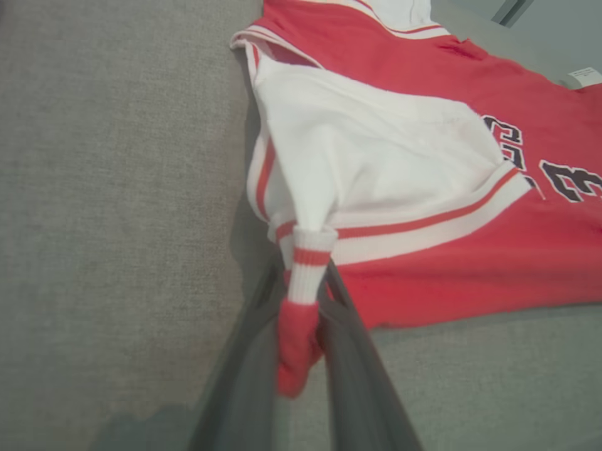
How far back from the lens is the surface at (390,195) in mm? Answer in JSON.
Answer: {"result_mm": 117}
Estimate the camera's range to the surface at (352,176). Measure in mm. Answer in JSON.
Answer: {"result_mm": 111}
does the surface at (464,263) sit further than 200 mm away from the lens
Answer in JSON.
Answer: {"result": false}
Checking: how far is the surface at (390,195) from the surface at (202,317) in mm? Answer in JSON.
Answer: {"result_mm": 89}
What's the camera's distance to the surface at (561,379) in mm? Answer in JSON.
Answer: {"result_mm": 176}
